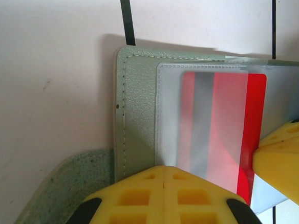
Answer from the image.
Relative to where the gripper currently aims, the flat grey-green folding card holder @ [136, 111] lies 11 mm left and 33 mm up.
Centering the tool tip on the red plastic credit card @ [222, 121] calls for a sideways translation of 31 mm right.
